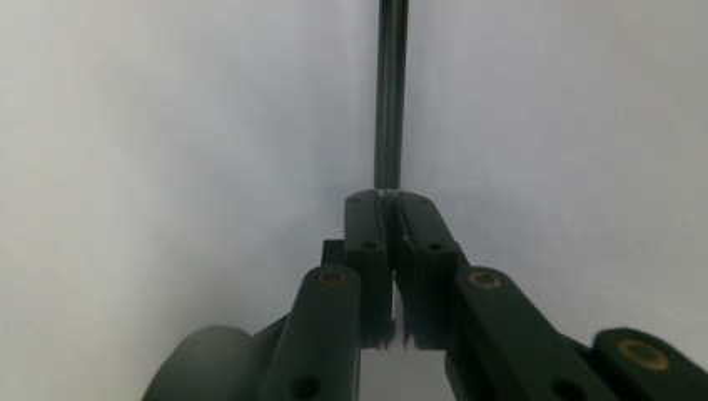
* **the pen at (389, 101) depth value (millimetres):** 79
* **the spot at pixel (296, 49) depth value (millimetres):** 109
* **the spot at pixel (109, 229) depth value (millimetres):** 123
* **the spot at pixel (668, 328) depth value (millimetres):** 111
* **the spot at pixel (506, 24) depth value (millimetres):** 103
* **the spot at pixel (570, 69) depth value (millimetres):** 103
